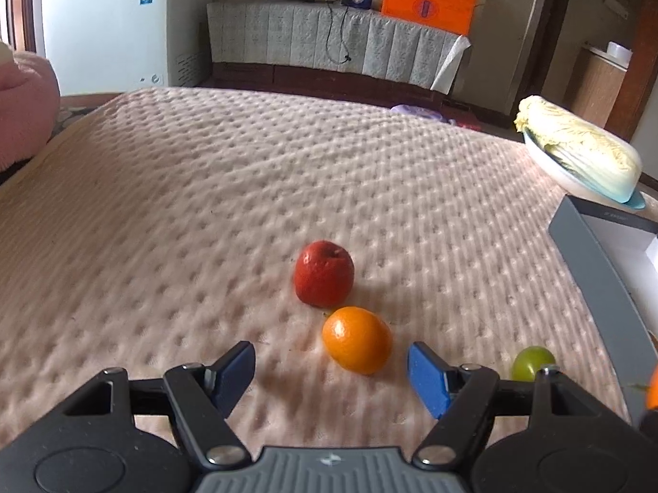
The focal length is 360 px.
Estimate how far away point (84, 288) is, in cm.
18.2
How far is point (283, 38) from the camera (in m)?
1.411
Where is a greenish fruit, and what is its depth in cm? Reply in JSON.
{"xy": [533, 357], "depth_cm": 16.3}
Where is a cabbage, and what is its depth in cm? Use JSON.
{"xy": [602, 160], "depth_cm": 33.5}
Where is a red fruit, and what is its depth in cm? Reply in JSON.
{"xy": [323, 275], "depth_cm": 18.3}
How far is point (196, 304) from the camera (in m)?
0.188
